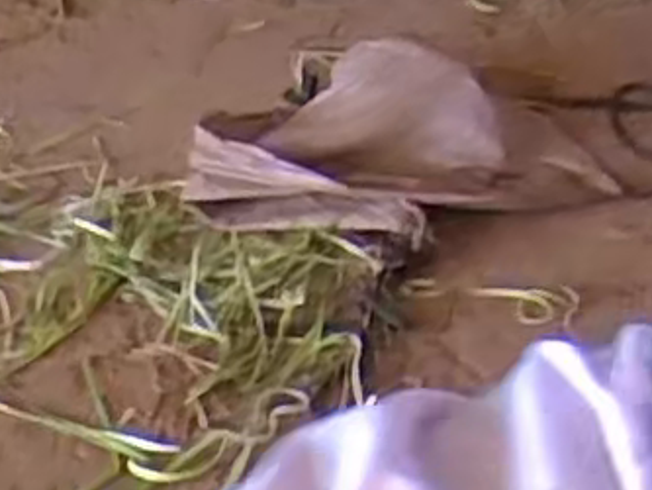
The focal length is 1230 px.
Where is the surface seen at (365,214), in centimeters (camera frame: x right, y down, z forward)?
(4.1, -3.2, 129.1)

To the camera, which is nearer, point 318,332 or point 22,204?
point 318,332

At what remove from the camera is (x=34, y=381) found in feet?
3.90

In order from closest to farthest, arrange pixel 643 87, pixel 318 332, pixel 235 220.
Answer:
pixel 318 332 < pixel 235 220 < pixel 643 87

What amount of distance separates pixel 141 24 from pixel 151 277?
1.886 ft

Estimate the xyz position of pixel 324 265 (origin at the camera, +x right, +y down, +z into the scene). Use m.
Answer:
(-0.002, 0.022, 1.284)

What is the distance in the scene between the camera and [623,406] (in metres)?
0.35

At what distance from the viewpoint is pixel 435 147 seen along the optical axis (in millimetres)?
1371

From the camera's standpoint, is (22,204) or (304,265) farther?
(22,204)

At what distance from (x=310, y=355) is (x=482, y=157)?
1.085ft

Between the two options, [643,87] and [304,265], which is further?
[643,87]

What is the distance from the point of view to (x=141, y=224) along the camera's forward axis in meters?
1.36

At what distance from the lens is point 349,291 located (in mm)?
1255

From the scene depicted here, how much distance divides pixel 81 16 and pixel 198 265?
24.19 inches

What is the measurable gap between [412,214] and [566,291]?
0.18m

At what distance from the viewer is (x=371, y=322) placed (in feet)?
3.96

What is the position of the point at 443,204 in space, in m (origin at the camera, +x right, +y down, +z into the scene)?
(0.124, -0.042, 1.295)

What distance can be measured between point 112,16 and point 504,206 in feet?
2.38

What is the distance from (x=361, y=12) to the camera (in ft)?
5.68

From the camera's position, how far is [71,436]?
1.13 metres

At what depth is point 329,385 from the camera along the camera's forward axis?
3.778 ft

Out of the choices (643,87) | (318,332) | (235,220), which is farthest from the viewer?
(643,87)

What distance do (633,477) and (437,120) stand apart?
1.05 metres
